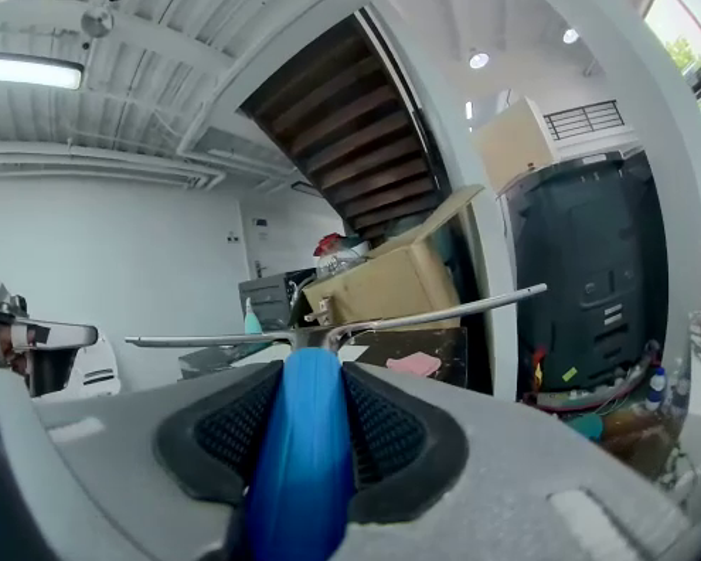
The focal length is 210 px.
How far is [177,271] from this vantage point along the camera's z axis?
1.926 meters

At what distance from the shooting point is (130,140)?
120.2 centimetres

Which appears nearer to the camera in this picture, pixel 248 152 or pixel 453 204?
pixel 453 204

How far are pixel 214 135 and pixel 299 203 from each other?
7.046ft

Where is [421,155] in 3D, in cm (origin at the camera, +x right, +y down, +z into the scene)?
(73.9, -121.8, 190.5)

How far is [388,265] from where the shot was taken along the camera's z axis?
70.6cm

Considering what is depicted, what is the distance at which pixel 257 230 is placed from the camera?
2964 millimetres

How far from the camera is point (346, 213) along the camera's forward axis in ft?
8.848

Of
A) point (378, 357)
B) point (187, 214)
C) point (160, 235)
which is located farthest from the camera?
point (187, 214)

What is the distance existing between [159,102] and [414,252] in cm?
234.9

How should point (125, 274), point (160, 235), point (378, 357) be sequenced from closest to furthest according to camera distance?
point (378, 357)
point (125, 274)
point (160, 235)

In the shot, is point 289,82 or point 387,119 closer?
point 289,82

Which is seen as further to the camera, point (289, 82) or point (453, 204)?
point (289, 82)

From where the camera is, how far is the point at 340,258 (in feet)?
3.348

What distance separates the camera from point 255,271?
2.865 meters

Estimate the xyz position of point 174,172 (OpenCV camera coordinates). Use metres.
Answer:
(-1.867, -1.156, 1.648)

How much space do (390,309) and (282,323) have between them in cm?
72.3

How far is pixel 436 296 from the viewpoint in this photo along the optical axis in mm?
691

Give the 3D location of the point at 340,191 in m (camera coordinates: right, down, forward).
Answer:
(-0.101, -1.068, 2.449)

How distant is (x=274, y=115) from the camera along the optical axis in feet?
5.123

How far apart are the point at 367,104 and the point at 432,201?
1.349 metres

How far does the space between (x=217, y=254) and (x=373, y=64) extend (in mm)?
2613

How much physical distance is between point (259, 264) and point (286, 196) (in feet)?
4.726
